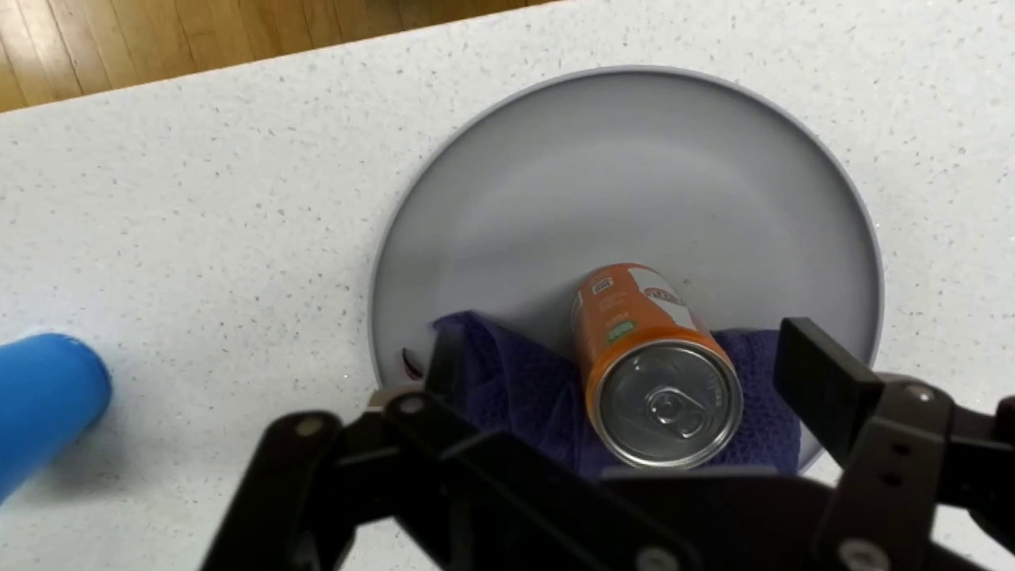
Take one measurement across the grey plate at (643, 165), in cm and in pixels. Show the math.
Actual span ≈ 23.3 cm
Edges: (388, 231), (863, 209)
Span in pixels = √((863 - 388)² + (231 - 209)²) = 476 px
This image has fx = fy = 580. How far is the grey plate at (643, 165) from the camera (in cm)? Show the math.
Depth = focal length × actual span / span in pixels = 580 × 23.3 / 476 = 28.4 cm
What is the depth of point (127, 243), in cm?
31.1
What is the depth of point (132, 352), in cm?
32.9
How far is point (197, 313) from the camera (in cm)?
32.1
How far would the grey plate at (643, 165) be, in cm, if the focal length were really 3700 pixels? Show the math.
Depth = focal length × actual span / span in pixels = 3700 × 23.3 / 476 = 181.1 cm
